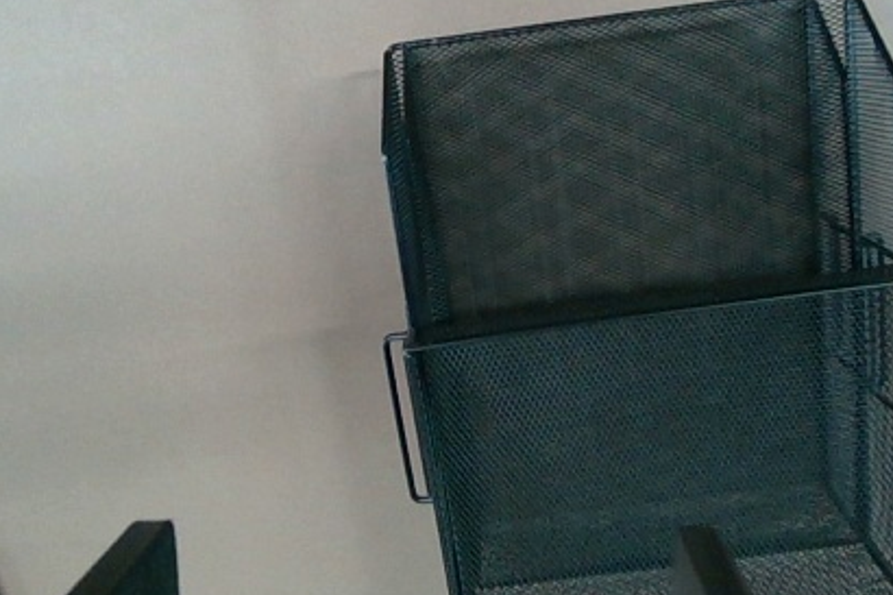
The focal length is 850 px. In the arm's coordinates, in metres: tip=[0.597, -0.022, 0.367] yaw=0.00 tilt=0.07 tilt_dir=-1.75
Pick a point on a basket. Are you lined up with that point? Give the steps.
Basket: pixel (674, 312)
Where the gripper would land: (473, 226)
Gap right in the picture: about 0.094 m
Gap up in the picture: about -0.015 m
Picture right, in the arm's axes = (cos(yaw), sin(yaw)) = (cos(0.00), sin(0.00)) = (1.000, 0.000)
Picture up, in the arm's axes = (-sin(yaw), cos(yaw)) = (0.000, 1.000)
Move = gap right * picture right + gap up * picture up = 0.094 * (1.000, 0.000) + (-0.015) * (0.000, 1.000) = (0.094, -0.015) m
Target = tip + move = (0.597, -0.022) + (0.094, -0.015) = (0.691, -0.037) m
Distance to move = sqrt(0.094^2 + (-0.015)^2) = 0.095 m
Lined up (within 0.02 m)? 0.095 >= 0.02, so no
